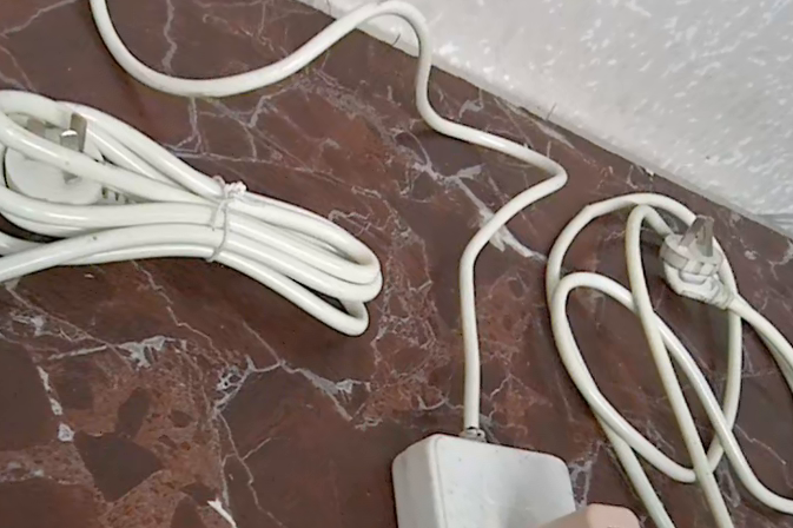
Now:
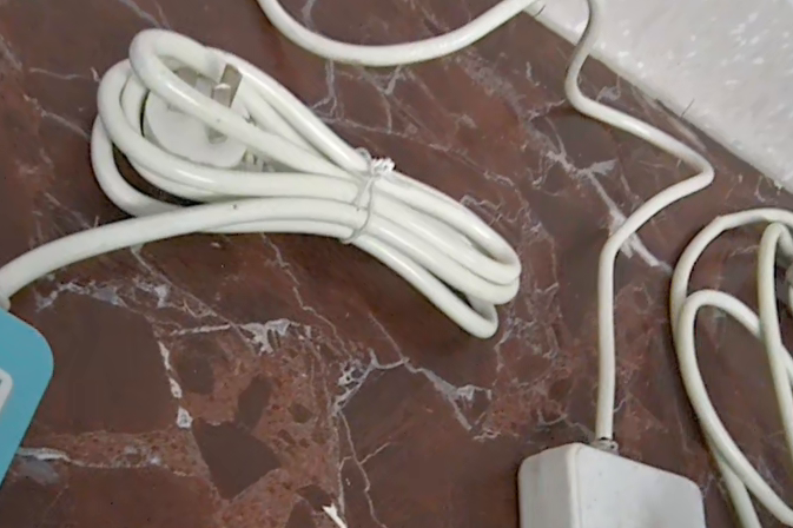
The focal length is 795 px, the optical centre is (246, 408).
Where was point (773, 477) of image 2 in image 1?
[662, 439]
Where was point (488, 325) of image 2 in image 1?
[358, 323]
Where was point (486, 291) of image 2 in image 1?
[349, 292]
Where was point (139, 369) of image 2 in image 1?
[20, 392]
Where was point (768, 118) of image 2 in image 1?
[634, 112]
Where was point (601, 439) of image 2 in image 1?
[466, 425]
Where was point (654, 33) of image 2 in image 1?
[513, 47]
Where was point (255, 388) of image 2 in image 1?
[134, 400]
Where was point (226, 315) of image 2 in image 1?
[102, 337]
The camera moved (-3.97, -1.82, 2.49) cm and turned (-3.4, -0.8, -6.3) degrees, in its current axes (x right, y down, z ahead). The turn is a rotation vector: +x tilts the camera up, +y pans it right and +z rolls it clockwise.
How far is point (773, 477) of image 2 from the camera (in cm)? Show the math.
In image 1: (662, 439)
Lens distortion: small
Corrected for the turn = (662, 439) rotated by (3.4, 0.8, 6.3) degrees = (672, 438)
Shift in x = 672 - 773 = -101 px
Pixels from centre = 672 - 246 = 426 px
Depth = (focal length * move right - pixels from centre * move ahead) / shift = (795 * (-3.97) - 426 * 2.49) / (-101) = (-3156.15 - 1060.74) / (-101) = -4216.89 / (-101) = 41.8 cm
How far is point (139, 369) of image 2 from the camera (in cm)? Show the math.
In image 1: (20, 392)
Lens distortion: small
Corrected for the turn = (20, 392) rotated by (3.4, 0.8, 6.3) degrees = (37, 321)
Shift in x = 37 - 139 = -102 px
Pixels from centre = 37 - 246 = -209 px
Depth = (focal length * move right - pixels from centre * move ahead) / shift = (795 * (-3.97) - (-209) * 2.49) / (-102) = (-3156.15 - (-520.41)) / (-102) = -2635.74 / (-102) = 25.8 cm
